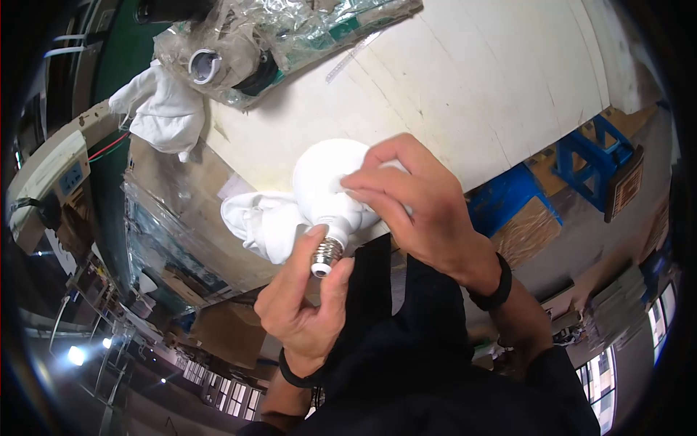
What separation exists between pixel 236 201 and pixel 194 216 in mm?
164

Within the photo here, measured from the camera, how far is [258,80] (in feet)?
0.55

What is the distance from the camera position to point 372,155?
7.10 inches

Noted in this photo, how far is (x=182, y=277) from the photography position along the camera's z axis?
517 millimetres

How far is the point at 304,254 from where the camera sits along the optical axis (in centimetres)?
16.4

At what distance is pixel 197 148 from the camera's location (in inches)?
10.07

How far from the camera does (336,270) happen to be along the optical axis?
160 millimetres

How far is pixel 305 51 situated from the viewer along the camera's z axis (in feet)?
0.51

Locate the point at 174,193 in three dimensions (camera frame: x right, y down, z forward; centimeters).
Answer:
(-31.9, -4.1, 32.3)

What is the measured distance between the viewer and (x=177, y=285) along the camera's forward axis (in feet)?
1.83

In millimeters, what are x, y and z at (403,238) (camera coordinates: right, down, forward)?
(47, 20, 181)

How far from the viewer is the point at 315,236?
168 millimetres

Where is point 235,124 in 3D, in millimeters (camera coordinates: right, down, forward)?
(-133, -108, 228)

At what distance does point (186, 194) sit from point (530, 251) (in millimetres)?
944

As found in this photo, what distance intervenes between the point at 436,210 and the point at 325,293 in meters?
0.10

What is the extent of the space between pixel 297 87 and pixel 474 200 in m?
0.60
